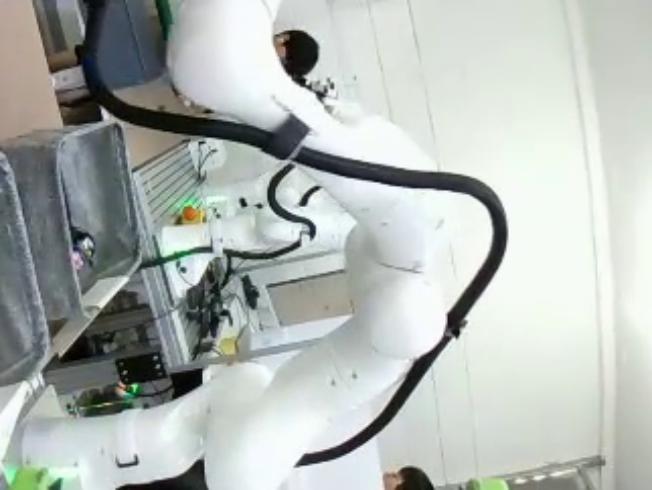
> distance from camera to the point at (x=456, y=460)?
13.7 ft
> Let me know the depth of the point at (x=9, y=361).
2.3 ft
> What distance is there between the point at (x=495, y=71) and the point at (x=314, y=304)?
5.0 ft
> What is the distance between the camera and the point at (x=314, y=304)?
10.5 ft
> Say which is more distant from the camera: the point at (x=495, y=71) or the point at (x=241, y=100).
the point at (x=495, y=71)
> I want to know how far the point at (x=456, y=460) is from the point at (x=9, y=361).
12.5 ft
